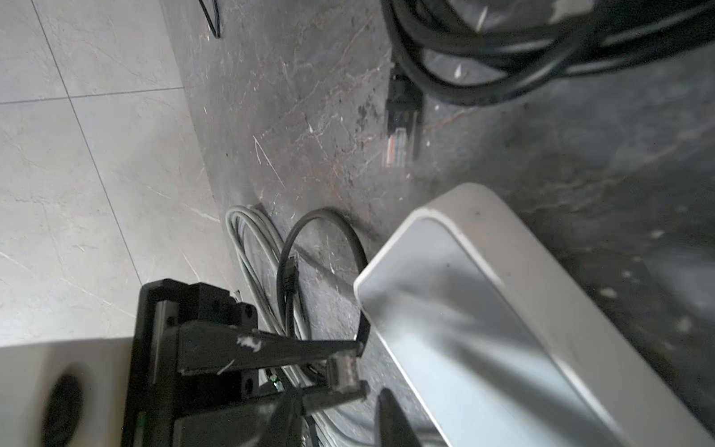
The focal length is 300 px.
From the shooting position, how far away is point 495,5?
8.6 cm

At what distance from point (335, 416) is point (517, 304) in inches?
11.77

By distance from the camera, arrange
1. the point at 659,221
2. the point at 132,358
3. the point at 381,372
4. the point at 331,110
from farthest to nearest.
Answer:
the point at 381,372, the point at 331,110, the point at 132,358, the point at 659,221

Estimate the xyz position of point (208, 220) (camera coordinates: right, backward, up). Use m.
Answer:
(-0.340, -0.662, 0.006)

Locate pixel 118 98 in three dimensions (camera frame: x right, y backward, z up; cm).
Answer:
(-44.7, -53.9, 21.9)

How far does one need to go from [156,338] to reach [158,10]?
25.87 inches

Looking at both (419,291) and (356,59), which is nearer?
(419,291)

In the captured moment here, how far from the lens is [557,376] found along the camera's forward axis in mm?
76

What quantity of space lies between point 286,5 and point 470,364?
7.56 inches

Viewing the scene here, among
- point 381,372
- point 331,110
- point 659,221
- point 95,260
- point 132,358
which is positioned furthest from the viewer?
point 95,260

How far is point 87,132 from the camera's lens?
0.521m

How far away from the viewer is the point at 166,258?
0.627 meters

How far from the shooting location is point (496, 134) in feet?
0.316

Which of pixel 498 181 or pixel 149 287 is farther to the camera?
pixel 149 287

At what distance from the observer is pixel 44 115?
1.589ft

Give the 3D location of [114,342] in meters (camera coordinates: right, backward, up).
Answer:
(-0.096, -0.113, -0.044)

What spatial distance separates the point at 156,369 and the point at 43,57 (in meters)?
0.644

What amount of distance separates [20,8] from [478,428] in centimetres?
78.0

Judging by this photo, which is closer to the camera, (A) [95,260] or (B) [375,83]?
(B) [375,83]

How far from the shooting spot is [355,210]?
173 millimetres

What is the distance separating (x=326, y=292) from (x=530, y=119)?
0.190 m

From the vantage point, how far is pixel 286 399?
3.28 inches

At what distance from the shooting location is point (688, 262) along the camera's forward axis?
70 mm
